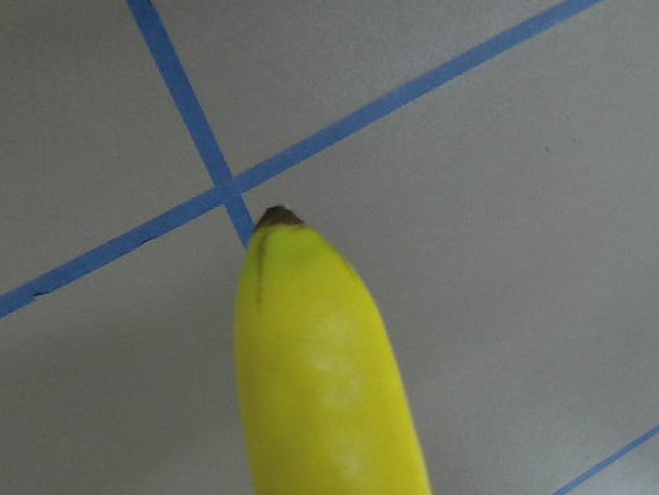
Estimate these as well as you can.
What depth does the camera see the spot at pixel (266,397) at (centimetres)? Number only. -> 12.5
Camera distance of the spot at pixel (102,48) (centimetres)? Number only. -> 26.6
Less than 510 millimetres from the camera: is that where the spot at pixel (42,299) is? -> Yes
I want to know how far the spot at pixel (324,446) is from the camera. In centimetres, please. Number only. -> 11.8
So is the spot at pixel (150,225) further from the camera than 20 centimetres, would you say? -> Yes
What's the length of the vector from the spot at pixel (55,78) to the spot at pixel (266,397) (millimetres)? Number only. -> 199
